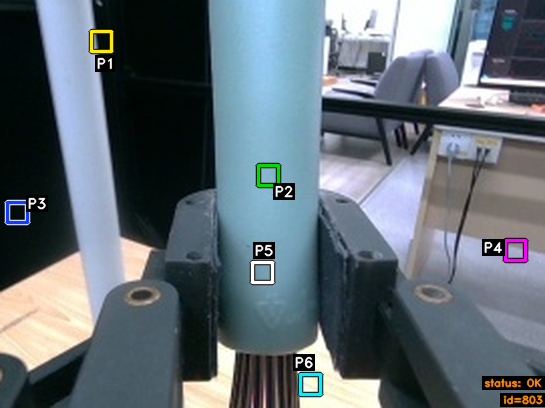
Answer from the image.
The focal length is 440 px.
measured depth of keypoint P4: 84.2 in
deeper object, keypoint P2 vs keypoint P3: keypoint P3
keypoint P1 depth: 52.4 in
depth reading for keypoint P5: 3.5 in
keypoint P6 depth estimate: 17.4 in
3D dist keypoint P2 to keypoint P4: 92.8 in
